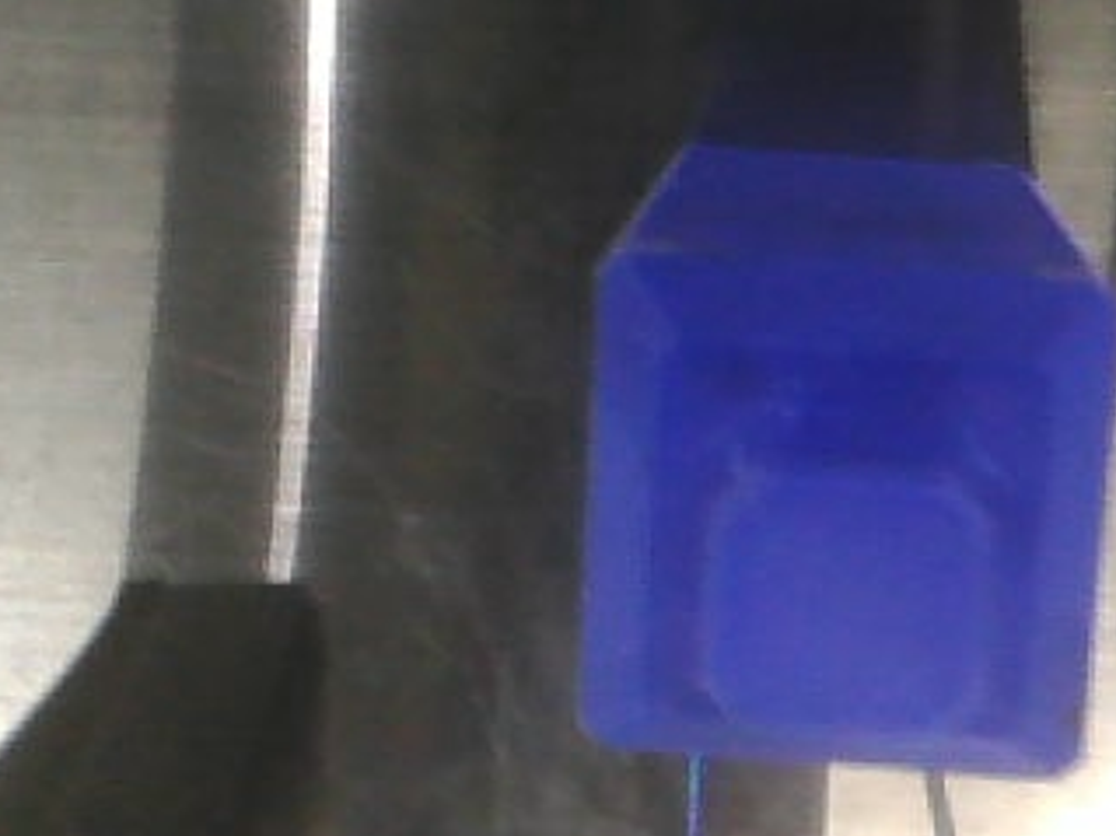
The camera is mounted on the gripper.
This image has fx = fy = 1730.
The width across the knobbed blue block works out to 4.3 cm.
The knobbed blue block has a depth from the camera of 14.6 cm.
